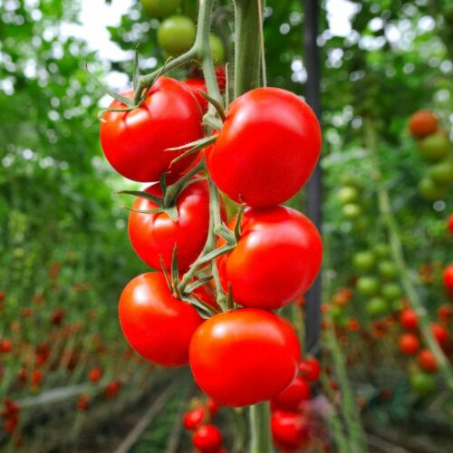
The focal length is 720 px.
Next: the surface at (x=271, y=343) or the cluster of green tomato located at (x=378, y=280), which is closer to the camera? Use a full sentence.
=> Of the surface at (x=271, y=343) and the cluster of green tomato located at (x=378, y=280), nearest the camera position is the surface at (x=271, y=343).
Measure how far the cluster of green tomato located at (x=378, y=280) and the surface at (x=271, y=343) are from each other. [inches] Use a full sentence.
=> Measured in 3D, the distance from the cluster of green tomato located at (x=378, y=280) to the surface at (x=271, y=343) is 50.8 in.
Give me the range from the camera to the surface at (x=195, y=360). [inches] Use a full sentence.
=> The image puts the surface at (x=195, y=360) at a depth of 22.3 in.
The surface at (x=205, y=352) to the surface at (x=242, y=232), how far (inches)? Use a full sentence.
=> Measured in 3D, the distance from the surface at (x=205, y=352) to the surface at (x=242, y=232) is 3.9 in.
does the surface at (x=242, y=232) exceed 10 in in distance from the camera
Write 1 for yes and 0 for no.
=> 1
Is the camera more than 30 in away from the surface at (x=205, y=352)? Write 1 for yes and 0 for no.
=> 0
